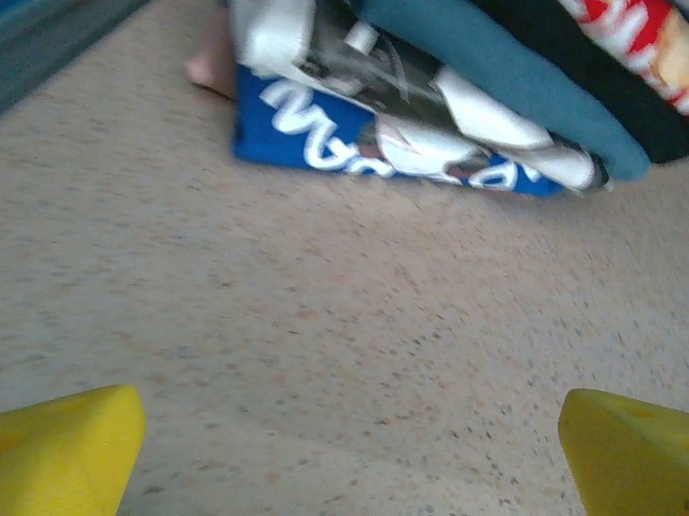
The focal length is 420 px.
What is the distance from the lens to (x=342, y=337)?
7.52 inches

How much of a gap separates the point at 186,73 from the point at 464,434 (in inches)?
10.44

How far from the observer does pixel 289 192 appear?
23.4 cm

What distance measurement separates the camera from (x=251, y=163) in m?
0.24

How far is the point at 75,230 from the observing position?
0.18m

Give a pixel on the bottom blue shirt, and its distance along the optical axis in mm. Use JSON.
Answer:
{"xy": [323, 151], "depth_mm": 235}

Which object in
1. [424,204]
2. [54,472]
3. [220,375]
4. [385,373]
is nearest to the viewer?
[54,472]

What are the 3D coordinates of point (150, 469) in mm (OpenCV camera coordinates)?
(-65, 71, 139)

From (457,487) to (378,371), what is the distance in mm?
55

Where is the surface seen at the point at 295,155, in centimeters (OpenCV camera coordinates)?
(-2.7, -5.6, 23.1)

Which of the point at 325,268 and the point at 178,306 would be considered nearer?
the point at 178,306

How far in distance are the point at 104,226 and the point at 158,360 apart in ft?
0.23

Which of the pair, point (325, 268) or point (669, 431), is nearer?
point (669, 431)

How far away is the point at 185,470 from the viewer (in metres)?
0.14

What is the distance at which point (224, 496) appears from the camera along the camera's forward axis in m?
0.14

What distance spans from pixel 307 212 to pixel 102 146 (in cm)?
11.0

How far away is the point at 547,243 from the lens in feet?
0.91

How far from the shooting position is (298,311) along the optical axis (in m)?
0.19
